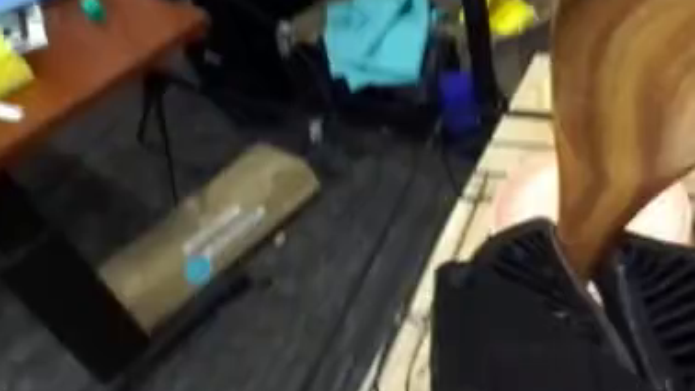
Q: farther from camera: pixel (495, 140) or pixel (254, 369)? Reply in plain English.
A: Of pixel (495, 140) and pixel (254, 369), the more distant from the viewpoint is pixel (254, 369).
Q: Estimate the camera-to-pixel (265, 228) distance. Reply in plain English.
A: Relative to the camera, pixel (265, 228) sits at a depth of 1.88 metres.
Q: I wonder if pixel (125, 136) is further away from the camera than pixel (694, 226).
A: yes
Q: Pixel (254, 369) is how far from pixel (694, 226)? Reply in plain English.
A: Measured point to point, pixel (694, 226) and pixel (254, 369) are 1.17 metres apart.
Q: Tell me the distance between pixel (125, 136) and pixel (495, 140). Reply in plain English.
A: Between pixel (125, 136) and pixel (495, 140), the distance is 2.01 metres.
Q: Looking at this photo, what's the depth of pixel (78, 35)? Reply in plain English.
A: Pixel (78, 35) lies at roughly 1.53 metres from the camera.
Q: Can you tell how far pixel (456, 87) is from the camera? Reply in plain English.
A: From where the picture was taken, pixel (456, 87) is about 1.93 metres away.
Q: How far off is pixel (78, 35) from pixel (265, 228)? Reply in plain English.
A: In the real scene, pixel (265, 228) and pixel (78, 35) are separated by 0.67 metres, point to point.
